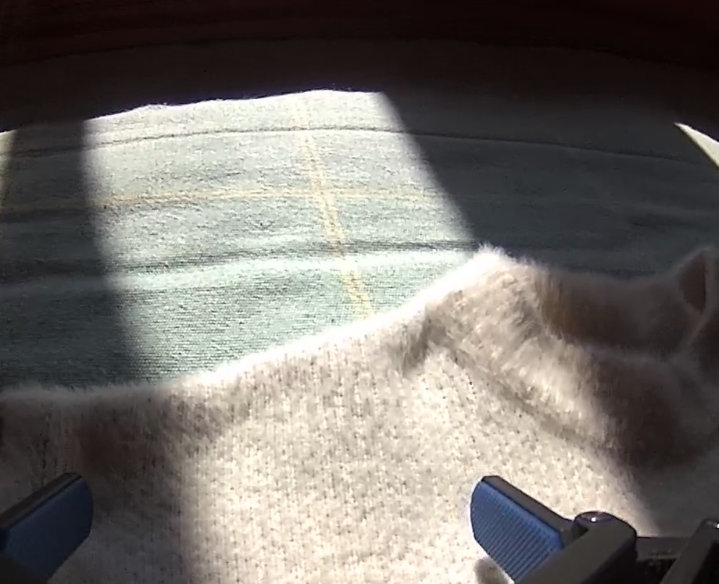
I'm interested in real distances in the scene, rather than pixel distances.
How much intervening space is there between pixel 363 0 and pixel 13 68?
28.0cm

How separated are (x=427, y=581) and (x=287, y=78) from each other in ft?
1.059

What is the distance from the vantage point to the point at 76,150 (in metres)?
0.291

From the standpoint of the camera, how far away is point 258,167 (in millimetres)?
288

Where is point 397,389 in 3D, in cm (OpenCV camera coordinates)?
(1.3, 3.2, 18.8)

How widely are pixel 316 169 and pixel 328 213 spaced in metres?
0.037

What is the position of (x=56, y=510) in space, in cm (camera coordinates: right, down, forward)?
(-6.4, 4.6, 10.6)

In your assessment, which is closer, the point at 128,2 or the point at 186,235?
the point at 186,235

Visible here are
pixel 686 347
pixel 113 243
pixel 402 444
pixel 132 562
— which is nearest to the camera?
pixel 132 562

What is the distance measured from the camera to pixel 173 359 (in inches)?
7.82

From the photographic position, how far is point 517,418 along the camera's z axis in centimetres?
18.2

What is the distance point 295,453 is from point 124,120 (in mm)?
245

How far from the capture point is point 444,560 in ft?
0.481

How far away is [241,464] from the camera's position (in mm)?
164

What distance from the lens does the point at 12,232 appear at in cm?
23.9

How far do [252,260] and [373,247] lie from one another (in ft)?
0.175

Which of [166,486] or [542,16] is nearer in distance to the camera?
[166,486]

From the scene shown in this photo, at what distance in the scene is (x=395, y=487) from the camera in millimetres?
161

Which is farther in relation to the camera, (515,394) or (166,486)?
(515,394)

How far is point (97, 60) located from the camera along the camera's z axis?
37.6 cm

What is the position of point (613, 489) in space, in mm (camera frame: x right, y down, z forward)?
(84, 61, 168)

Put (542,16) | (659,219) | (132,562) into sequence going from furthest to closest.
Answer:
1. (542,16)
2. (659,219)
3. (132,562)

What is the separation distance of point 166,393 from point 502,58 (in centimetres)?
39.9
